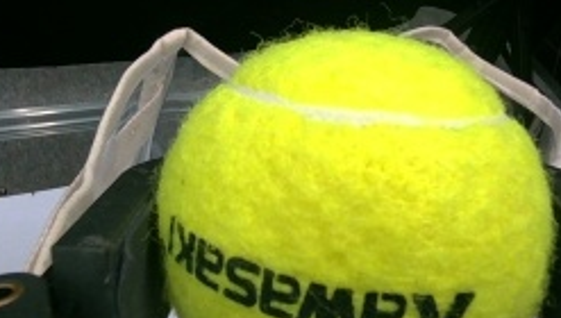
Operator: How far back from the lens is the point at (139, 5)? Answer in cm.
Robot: 123.2
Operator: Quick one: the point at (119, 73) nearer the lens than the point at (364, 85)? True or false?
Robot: false
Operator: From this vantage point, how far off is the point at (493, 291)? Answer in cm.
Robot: 6.5
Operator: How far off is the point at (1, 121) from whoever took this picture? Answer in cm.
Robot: 125.1
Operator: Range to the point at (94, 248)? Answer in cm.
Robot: 6.8
